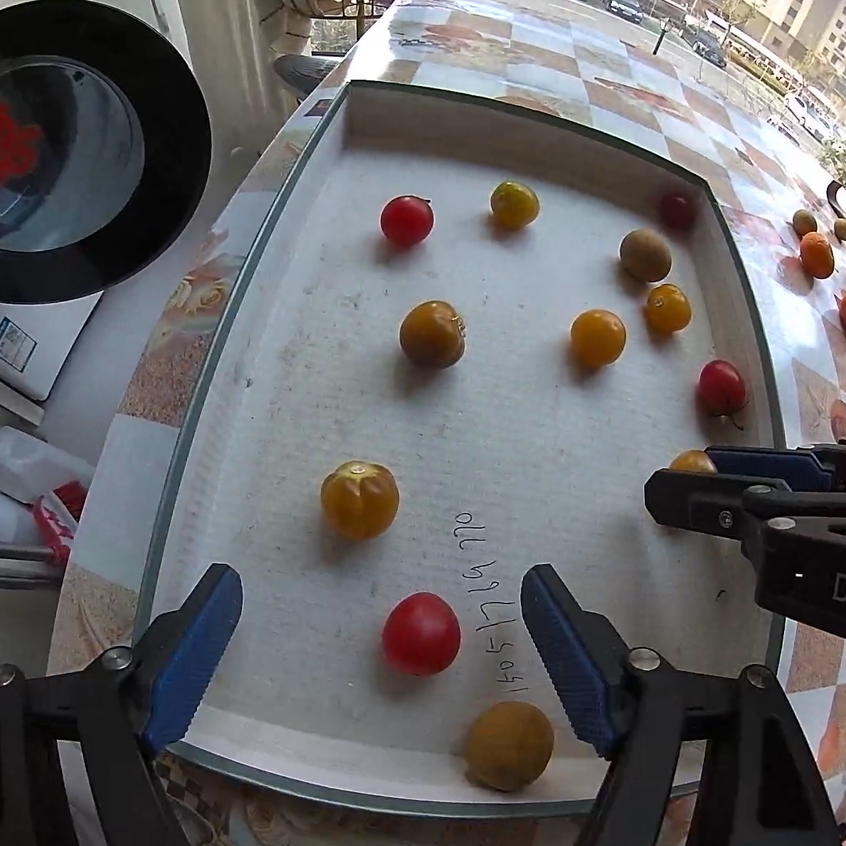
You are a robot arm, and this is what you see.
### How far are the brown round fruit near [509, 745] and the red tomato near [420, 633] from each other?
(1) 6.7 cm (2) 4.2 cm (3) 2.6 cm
(2) 4.2 cm

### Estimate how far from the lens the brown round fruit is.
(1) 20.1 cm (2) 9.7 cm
(2) 9.7 cm

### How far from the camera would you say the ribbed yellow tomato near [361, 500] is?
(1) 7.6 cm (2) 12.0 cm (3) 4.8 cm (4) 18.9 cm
(2) 12.0 cm

